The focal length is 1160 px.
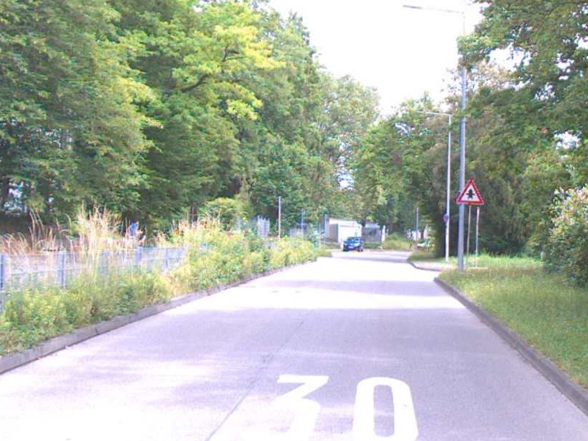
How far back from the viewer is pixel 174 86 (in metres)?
55.0

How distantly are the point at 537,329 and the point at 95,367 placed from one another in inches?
211

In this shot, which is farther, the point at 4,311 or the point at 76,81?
the point at 76,81

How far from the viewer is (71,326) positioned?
49.6 feet

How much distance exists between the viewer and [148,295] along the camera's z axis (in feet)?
65.8

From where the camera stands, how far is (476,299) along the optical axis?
2361cm

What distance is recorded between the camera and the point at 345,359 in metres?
13.5

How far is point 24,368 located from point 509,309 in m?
8.08

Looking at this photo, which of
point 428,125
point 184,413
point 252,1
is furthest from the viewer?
point 428,125

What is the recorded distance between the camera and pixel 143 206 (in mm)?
53587

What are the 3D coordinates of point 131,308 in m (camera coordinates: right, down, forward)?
(-2.47, 1.29, 18.25)

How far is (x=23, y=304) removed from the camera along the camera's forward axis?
44.8 feet

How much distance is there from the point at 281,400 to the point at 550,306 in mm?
8285

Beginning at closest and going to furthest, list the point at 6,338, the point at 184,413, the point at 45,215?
the point at 184,413 < the point at 6,338 < the point at 45,215

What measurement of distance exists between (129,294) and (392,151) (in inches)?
2408

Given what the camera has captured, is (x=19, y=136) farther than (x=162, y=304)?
Yes

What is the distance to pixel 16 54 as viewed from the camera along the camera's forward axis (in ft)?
116

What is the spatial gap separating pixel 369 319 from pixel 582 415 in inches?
399

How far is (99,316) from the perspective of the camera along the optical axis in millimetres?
16415

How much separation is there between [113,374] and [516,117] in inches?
727

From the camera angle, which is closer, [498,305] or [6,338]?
[6,338]

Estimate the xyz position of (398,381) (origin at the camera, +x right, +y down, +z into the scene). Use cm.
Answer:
(103, 151, 1145)

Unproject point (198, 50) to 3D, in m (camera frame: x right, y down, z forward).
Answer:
(-4.04, -6.93, 50.62)
